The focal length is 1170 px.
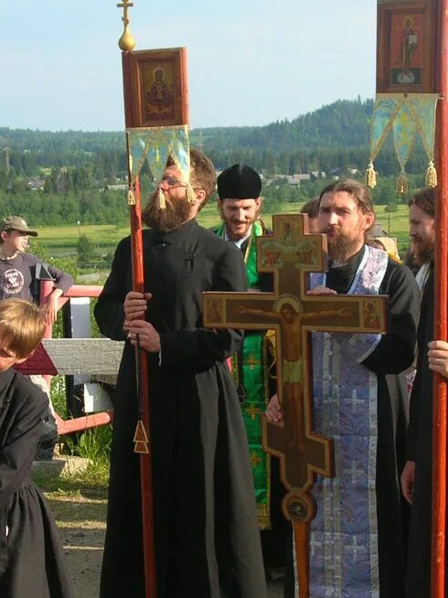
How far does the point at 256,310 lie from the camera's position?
4.74 meters

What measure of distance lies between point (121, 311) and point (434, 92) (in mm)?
1962

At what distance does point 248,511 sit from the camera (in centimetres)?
535

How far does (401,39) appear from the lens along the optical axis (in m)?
4.07

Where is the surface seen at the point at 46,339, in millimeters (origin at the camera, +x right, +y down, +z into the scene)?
(-1214, 279, 8015)

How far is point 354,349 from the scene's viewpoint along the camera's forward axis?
4.83m

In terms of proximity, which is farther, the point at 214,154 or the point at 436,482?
the point at 214,154

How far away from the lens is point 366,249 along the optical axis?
497 cm

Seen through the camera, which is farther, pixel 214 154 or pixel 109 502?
pixel 214 154

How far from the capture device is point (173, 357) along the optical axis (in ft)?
16.9

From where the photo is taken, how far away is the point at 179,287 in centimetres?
530

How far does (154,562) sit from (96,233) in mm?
60454

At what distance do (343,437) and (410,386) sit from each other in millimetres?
1580

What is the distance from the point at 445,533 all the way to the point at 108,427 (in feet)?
16.9

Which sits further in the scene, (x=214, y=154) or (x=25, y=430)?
(x=214, y=154)

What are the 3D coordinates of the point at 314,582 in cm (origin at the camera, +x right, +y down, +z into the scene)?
(38, 119, 488)

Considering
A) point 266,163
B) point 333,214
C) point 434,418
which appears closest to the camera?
point 434,418

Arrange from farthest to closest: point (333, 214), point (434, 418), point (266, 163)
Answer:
point (266, 163)
point (333, 214)
point (434, 418)

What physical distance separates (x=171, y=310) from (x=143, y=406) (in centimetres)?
47

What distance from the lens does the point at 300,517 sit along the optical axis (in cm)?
473

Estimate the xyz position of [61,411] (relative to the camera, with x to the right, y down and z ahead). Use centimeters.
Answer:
(-132, 92, 949)

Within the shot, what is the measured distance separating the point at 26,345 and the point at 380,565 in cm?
174

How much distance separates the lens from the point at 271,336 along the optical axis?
634cm
